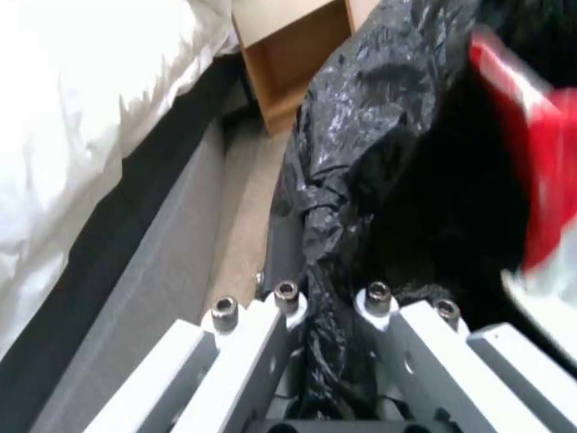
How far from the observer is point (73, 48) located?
0.444 metres

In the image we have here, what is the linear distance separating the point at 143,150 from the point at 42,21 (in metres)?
0.222

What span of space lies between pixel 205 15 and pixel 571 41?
0.881 metres

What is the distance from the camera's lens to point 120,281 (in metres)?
0.507

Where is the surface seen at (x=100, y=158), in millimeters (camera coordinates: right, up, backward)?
(-280, 65, -458)

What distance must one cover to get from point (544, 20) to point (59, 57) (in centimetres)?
52.3

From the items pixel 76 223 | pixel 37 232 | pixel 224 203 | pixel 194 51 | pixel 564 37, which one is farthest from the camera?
pixel 224 203

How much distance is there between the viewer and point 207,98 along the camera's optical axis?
37.20 inches

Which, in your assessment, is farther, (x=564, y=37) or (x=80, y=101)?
(x=80, y=101)

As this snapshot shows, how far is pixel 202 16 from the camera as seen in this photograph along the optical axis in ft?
2.773

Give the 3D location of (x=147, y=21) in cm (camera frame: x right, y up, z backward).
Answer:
(-29.3, 30.4, -63.9)

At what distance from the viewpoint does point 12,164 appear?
0.342 meters

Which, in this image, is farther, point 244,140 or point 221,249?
point 244,140

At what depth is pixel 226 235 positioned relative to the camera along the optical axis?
0.863 meters

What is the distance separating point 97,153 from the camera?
1.484ft

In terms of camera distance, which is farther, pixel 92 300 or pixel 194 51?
pixel 194 51

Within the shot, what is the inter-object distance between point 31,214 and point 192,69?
51.1 centimetres

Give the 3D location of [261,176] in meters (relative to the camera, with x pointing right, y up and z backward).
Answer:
(-0.088, 0.100, -1.022)

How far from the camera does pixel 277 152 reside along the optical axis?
109.0 centimetres

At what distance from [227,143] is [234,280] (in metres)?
0.753

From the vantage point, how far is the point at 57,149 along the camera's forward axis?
39.3 cm

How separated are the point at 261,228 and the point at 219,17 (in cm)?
50.8

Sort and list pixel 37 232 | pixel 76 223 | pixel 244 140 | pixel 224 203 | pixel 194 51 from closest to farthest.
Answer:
1. pixel 37 232
2. pixel 76 223
3. pixel 194 51
4. pixel 224 203
5. pixel 244 140
